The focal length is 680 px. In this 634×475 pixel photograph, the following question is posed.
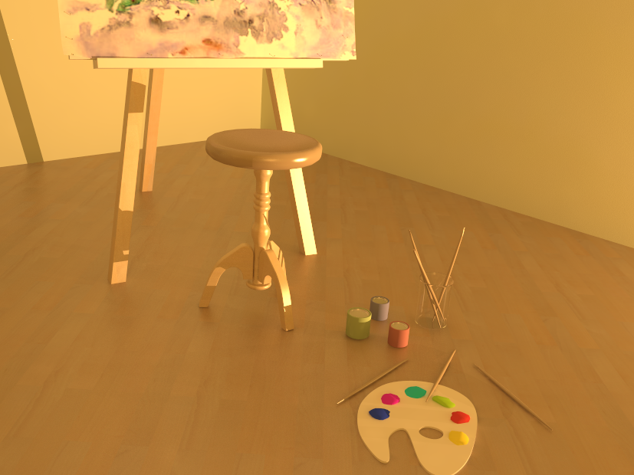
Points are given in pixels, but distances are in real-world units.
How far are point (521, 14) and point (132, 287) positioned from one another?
7.00ft

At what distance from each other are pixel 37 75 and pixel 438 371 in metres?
2.67

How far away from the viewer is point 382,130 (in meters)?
3.85

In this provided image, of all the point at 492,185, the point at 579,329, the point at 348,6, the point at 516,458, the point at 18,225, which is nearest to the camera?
the point at 516,458

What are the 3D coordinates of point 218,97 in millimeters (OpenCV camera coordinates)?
(-626, -893, 4313)

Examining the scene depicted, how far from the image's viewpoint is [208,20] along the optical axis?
225 cm

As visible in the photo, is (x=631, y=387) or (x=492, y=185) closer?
(x=631, y=387)

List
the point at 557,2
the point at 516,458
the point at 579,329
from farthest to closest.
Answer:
the point at 557,2
the point at 579,329
the point at 516,458

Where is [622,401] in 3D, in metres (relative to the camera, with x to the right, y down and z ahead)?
(0.81, 0.44, 1.83)

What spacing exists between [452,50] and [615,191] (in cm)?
106

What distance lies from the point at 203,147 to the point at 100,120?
648 millimetres

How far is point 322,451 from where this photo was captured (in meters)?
1.56

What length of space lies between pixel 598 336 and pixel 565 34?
1470mm

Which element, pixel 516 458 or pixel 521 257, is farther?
pixel 521 257

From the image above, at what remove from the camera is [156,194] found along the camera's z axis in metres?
3.24

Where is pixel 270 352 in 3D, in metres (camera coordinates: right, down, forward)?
(-0.13, 0.33, 1.94)

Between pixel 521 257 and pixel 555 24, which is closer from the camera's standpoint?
pixel 521 257

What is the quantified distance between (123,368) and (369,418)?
2.20 feet

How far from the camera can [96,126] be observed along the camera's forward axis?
3788 mm

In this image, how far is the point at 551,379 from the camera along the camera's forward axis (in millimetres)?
1914

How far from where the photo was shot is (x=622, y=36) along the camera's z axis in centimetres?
282

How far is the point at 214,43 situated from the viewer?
227 cm

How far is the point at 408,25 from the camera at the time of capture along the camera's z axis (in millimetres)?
3579
